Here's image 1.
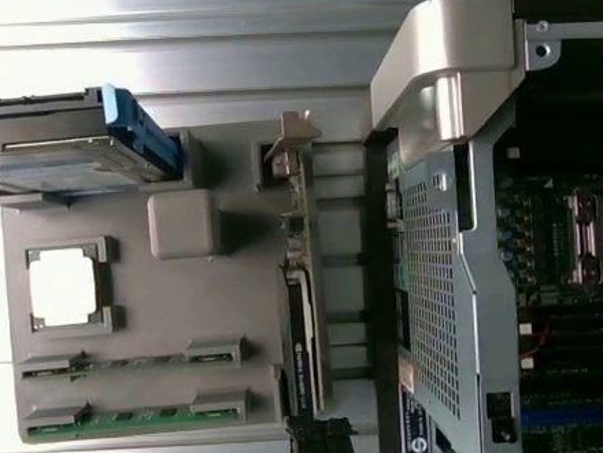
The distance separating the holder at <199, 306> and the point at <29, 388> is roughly 0.13 m.
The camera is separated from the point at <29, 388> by 0.36 m.
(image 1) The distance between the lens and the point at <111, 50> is 0.38 m.
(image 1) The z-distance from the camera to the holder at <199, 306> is 0.37 m.
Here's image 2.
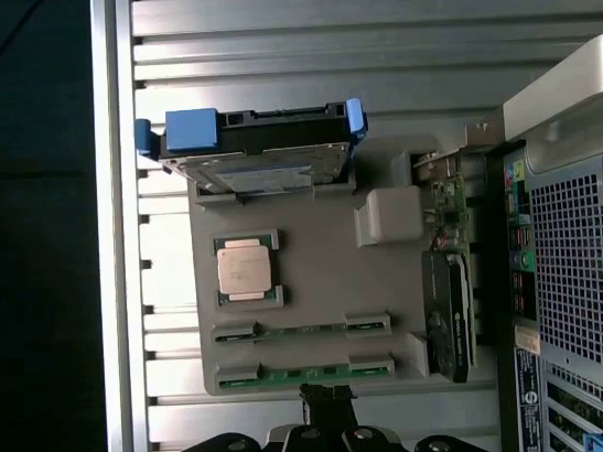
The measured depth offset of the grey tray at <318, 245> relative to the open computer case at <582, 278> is 0.11 m.
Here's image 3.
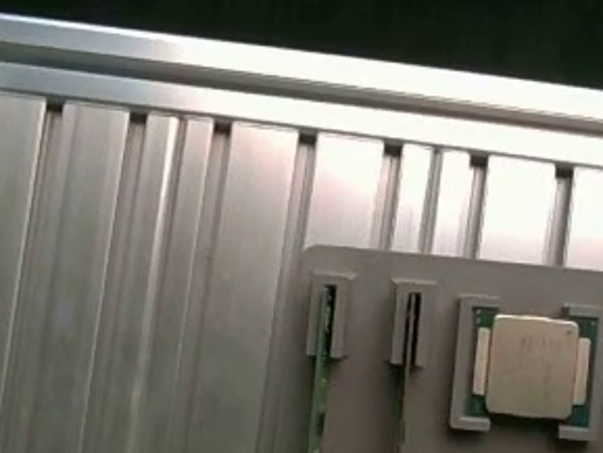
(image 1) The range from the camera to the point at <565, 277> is 0.36 m.
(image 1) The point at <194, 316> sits 0.37 m from the camera.
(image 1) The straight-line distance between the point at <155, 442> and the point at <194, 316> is 0.09 m.
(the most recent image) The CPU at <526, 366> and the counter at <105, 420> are 0.19 m apart.
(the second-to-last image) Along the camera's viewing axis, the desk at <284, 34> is 0.39 m out.
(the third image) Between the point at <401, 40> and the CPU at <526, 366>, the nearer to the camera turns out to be the CPU at <526, 366>.
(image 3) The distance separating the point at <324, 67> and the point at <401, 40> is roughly 0.89 m.
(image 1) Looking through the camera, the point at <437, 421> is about 0.27 m away.
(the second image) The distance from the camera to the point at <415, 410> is 0.36 m.
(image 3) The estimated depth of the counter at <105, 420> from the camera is 0.37 m.
